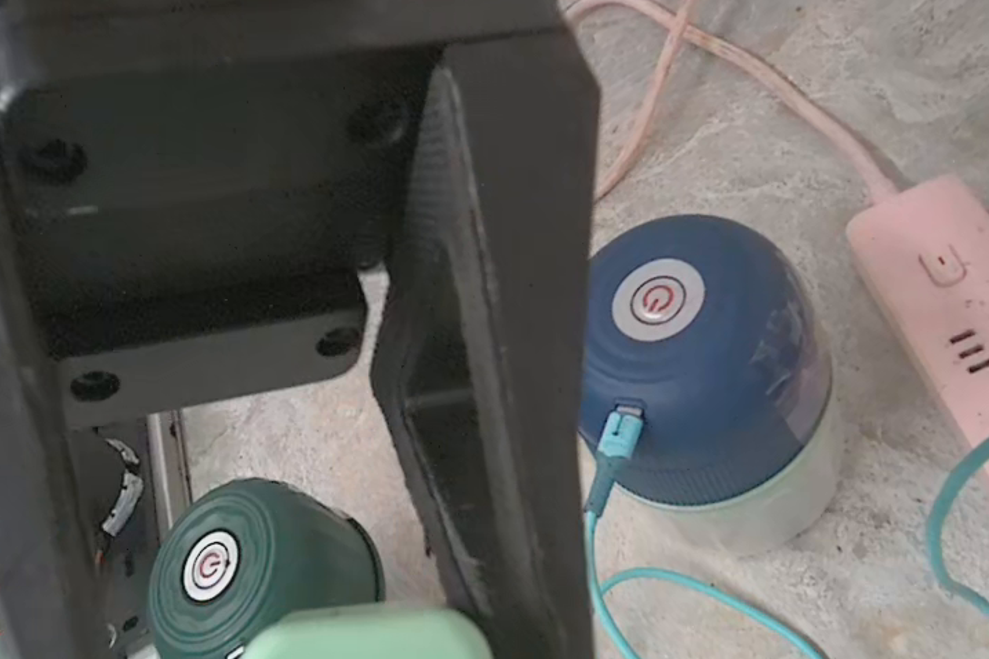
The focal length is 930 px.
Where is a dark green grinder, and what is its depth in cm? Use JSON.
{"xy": [262, 553], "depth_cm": 35.1}
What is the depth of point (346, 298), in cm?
15.0
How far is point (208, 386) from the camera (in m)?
0.155
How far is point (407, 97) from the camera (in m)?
0.121
